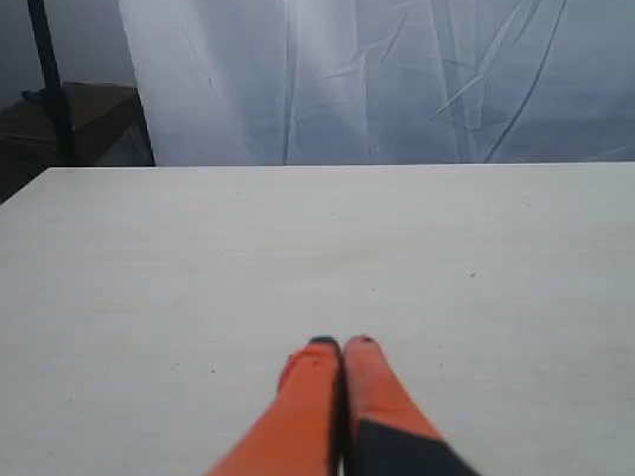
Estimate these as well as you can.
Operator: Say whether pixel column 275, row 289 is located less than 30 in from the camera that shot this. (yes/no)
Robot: yes
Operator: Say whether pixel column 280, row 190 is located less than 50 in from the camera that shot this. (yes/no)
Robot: yes
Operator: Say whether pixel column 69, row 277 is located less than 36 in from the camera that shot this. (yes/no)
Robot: yes
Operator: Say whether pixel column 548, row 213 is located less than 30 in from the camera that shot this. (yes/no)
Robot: yes
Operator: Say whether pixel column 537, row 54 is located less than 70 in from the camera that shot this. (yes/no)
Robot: yes
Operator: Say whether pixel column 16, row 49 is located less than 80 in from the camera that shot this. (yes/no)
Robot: yes
